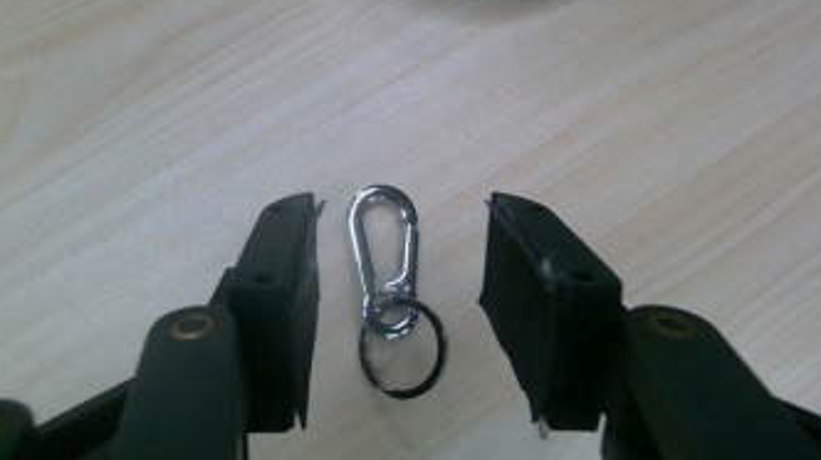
Prompt: I'm curious how long the silver carabiner located at <374, 196> is. Report lengths in mm.
Response: 49 millimetres.

Prompt: Before I do anything, I need to know how wide the silver carabiner located at <374, 196> is. Report lengths in mm.
Response: About 19 millimetres across.

